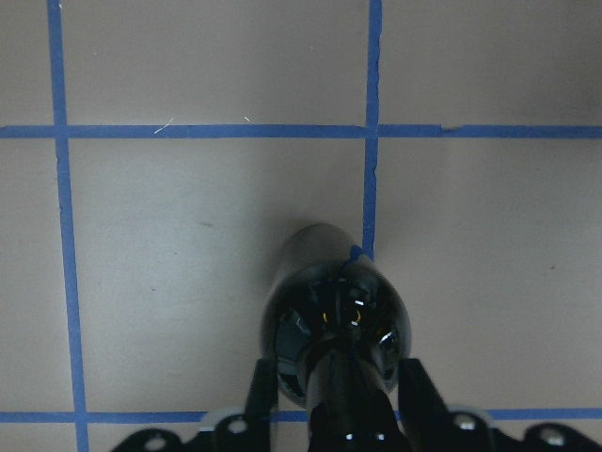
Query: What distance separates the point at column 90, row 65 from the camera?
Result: About 32.9 centimeters.
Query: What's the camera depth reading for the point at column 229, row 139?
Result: It's roughly 33.8 centimeters from the lens.
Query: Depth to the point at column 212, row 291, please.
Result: 35.6 centimeters or so.
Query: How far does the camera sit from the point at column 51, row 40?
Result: I'd estimate 32.6 centimeters.
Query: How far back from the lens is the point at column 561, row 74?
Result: The camera is 33.4 centimeters from the point at column 561, row 74.
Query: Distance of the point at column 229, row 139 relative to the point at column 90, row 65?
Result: Approximately 11.7 centimeters.
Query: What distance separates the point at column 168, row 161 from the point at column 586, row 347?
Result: Estimated: 37.8 centimeters.
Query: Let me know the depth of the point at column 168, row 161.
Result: That's 34.0 centimeters.
